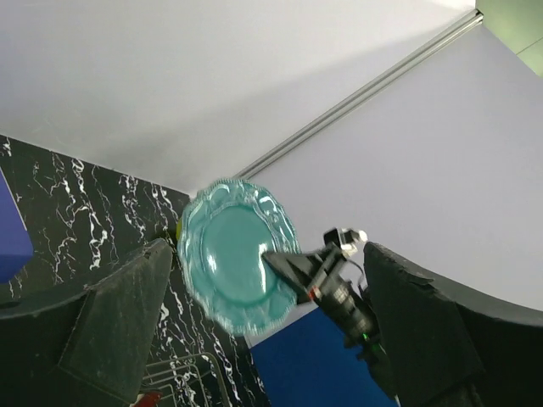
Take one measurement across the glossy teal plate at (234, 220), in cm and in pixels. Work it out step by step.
Physical span ≈ 20.7 cm
Opposite edges: (232, 333), (243, 181)
Span in the image = √((243 − 232)² + (333 − 181)²) = 152 px
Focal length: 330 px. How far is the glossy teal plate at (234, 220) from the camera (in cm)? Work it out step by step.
Distance from the camera = focal length × physical span ÷ span in the image = 330 × 20.7 ÷ 152 = 44.9 cm
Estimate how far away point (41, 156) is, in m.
0.63
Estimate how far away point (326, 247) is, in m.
0.51
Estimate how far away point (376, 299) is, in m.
0.13
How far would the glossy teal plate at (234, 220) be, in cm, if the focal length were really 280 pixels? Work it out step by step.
Distance from the camera = focal length × physical span ÷ span in the image = 280 × 20.7 ÷ 152 = 38.1 cm
